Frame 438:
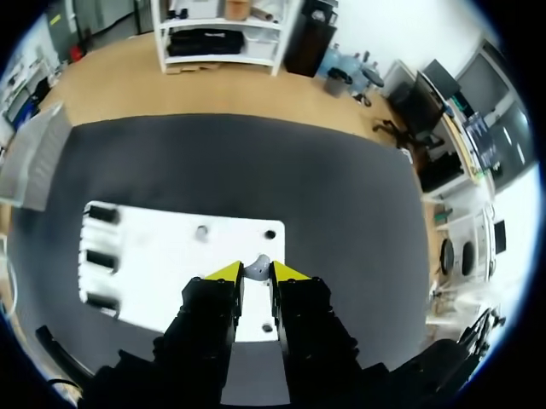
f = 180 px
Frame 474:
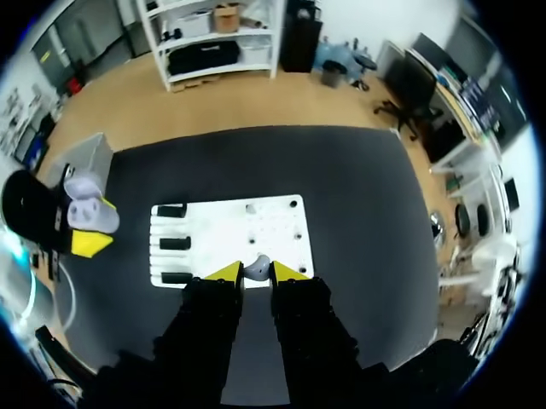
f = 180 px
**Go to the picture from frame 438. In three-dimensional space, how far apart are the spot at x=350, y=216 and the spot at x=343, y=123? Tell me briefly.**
Around 1539 mm, point to point.

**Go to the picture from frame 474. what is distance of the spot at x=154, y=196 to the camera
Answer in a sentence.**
I'd say 335 mm.

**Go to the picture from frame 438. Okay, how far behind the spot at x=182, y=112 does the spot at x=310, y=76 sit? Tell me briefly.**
479 mm, approximately.

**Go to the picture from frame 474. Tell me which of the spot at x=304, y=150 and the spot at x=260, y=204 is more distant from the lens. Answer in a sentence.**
The spot at x=304, y=150 is deeper.

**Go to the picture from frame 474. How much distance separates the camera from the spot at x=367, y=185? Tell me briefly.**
Roughly 360 mm.

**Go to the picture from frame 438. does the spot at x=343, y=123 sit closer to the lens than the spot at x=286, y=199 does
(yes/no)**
No

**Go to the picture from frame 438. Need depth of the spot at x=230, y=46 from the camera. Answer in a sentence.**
The camera is 1240 mm from the spot at x=230, y=46.

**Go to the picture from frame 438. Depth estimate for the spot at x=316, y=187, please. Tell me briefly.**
Somewhere near 265 mm.

